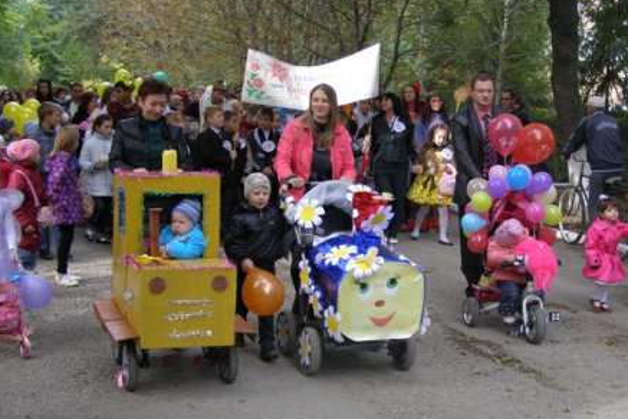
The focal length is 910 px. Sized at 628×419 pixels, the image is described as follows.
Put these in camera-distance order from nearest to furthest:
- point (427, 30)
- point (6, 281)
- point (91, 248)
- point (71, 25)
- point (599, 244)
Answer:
point (6, 281), point (599, 244), point (91, 248), point (427, 30), point (71, 25)

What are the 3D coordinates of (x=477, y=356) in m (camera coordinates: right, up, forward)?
(1.33, -1.20, 7.31)

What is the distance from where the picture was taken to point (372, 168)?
1329cm

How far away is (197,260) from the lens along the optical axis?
6.42 meters

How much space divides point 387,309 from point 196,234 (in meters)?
1.46

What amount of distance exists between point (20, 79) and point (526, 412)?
150 feet

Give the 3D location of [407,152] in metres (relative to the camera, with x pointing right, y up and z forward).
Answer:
(1.37, 0.83, 13.35)

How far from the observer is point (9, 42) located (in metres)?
28.4

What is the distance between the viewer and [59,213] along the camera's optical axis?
32.7ft

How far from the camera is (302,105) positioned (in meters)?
11.9

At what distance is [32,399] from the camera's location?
6.19 m

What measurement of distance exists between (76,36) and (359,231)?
4886cm

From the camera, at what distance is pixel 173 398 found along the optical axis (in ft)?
20.3

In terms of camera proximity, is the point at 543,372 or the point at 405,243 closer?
the point at 543,372

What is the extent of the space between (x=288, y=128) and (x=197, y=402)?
252 centimetres

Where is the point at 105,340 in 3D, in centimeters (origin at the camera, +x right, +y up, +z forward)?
(-172, -109, 769)

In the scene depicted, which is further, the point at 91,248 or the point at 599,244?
the point at 91,248

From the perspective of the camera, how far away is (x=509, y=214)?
8.09 m

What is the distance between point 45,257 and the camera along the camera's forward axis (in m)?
11.6

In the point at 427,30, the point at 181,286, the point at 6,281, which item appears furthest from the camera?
the point at 427,30

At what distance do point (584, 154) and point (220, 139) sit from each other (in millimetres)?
5374

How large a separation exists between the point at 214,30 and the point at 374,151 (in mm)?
14397

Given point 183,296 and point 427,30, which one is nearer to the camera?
point 183,296
